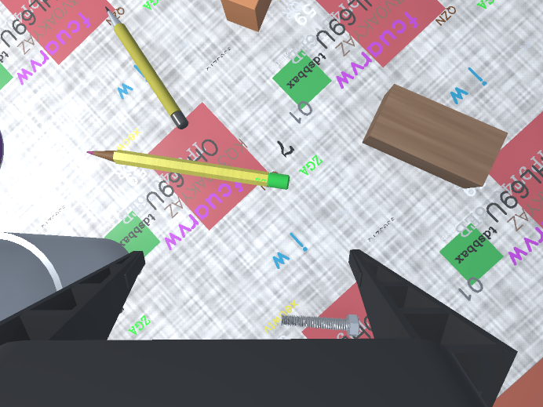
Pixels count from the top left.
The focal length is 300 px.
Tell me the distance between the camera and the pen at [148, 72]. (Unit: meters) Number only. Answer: 0.212
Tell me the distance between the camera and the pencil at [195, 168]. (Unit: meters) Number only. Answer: 0.208
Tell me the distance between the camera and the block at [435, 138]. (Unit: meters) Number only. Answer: 0.190
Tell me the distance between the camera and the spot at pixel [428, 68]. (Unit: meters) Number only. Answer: 0.211
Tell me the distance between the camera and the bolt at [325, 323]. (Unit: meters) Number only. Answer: 0.202
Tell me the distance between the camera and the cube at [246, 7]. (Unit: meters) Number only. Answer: 0.194
